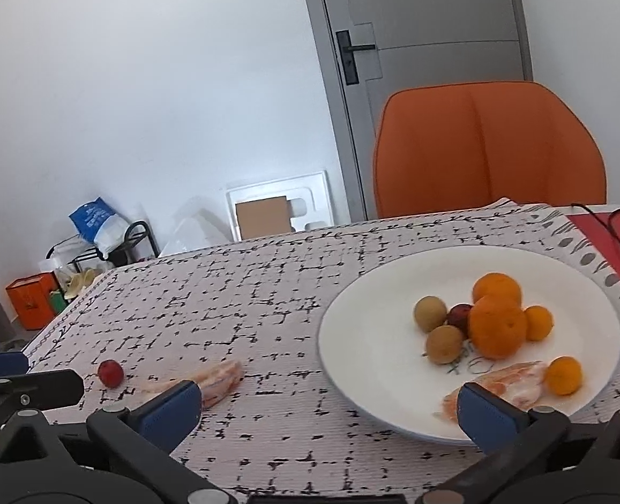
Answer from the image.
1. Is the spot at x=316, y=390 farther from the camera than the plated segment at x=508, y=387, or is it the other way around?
My answer is the spot at x=316, y=390.
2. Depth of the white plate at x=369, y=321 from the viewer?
Roughly 0.293 m.
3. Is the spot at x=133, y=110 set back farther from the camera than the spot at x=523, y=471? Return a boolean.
true
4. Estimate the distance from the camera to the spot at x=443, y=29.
Close to 1.391 m.
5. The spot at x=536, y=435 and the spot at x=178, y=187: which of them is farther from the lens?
The spot at x=178, y=187 sits farther back.
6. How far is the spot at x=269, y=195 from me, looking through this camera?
Close to 1.774 m.
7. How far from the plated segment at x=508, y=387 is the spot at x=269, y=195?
That's roughly 1.640 m.
